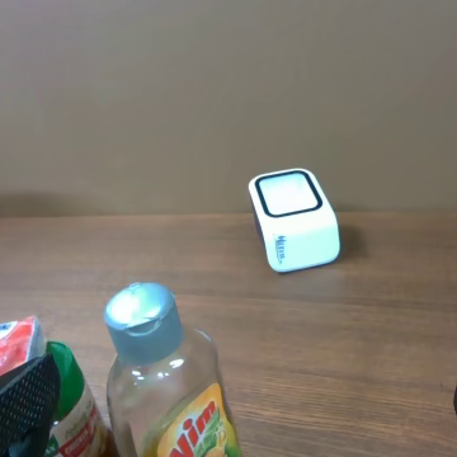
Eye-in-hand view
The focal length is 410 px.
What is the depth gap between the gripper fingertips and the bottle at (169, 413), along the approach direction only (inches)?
2.4 in
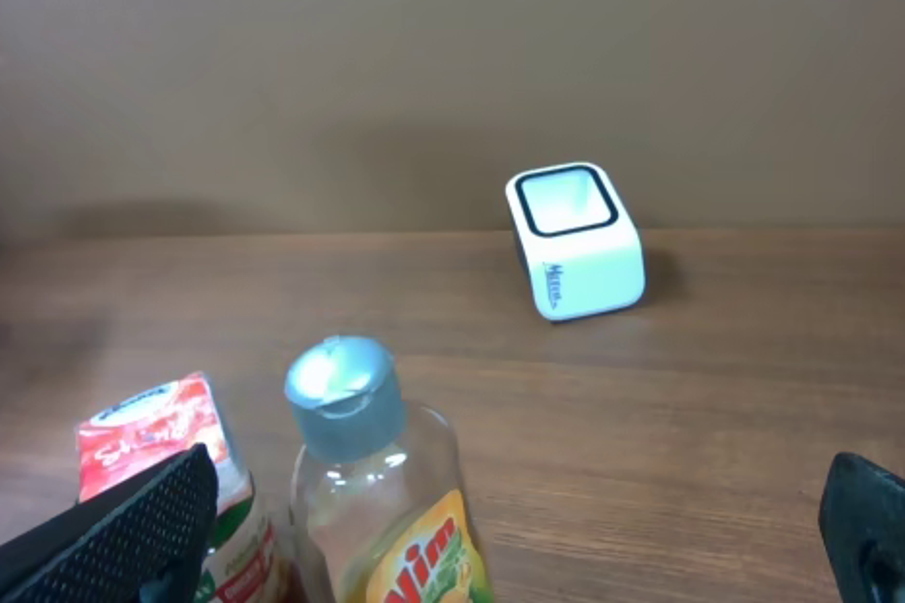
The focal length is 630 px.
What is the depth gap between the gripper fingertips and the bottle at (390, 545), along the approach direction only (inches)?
2.4 in
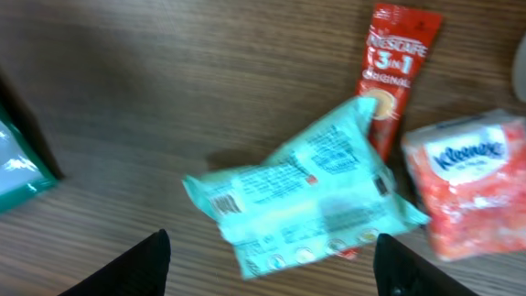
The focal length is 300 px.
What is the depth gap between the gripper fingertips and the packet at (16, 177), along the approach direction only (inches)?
4.7 in
